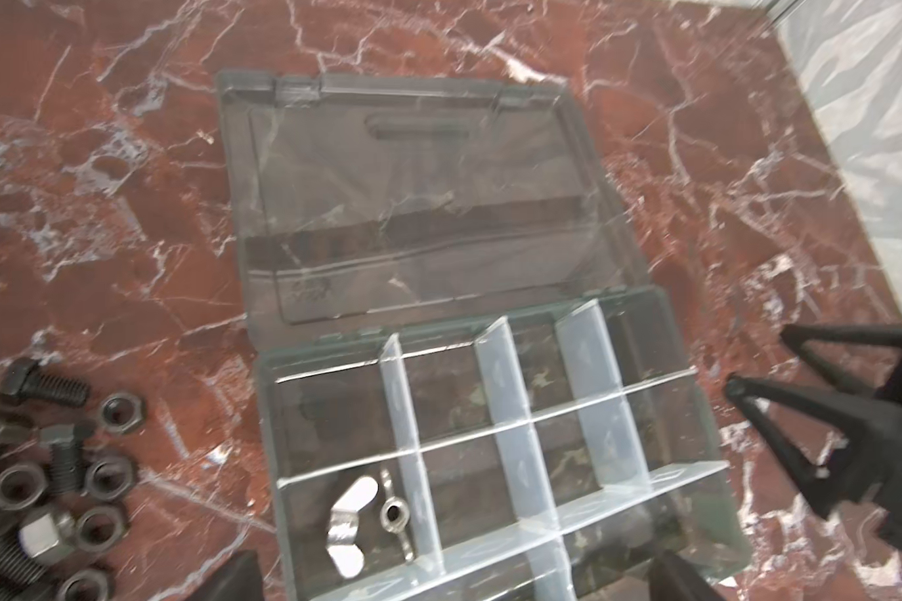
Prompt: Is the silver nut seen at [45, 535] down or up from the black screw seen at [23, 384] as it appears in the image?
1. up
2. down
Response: 2

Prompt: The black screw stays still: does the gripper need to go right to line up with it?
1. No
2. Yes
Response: 1

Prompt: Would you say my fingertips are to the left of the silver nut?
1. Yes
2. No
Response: 2

